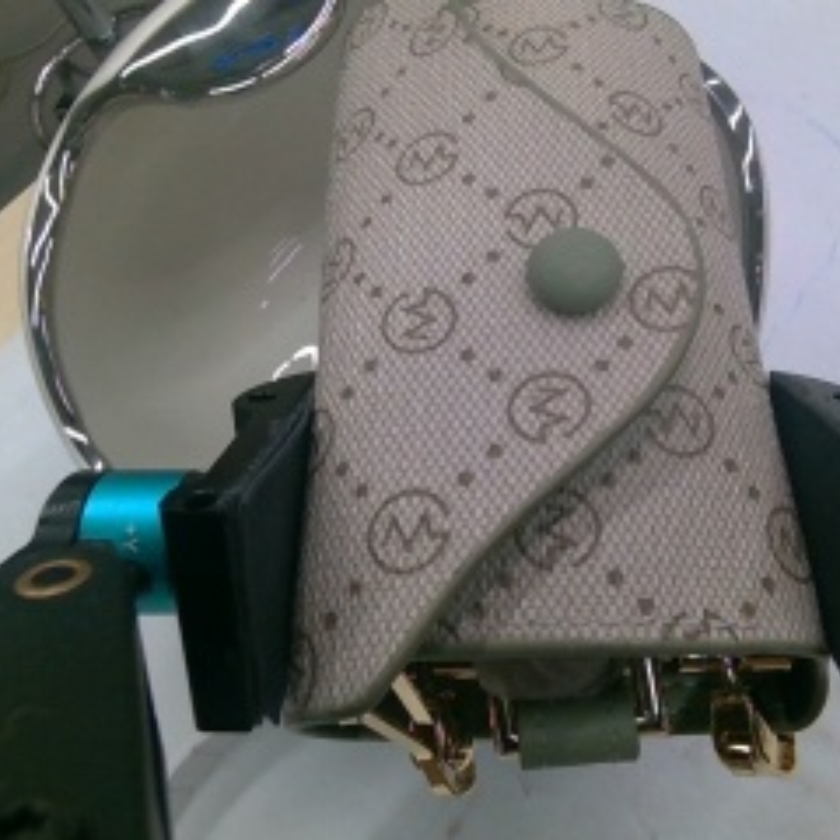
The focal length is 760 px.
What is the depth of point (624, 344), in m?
0.071
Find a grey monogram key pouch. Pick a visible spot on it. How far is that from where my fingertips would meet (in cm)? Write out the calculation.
Where the fingertips would meet: pixel (544, 470), depth ≈ 11.4 cm
Grey monogram key pouch: pixel (547, 516), depth ≈ 6.8 cm
Forward = object depth − fingertip depth = 6.8 − 11.4 = -4.6 cm
Right of the fingertips ≈ -0.3 cm
Down from the fingertips ≈ 0.1 cm
Distance = √(forward² + right² + down²) = √((-4.6)² + (-0.3)² + 0.1²) = 4.6 cm
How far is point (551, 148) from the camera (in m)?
0.083
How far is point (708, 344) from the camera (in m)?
0.078
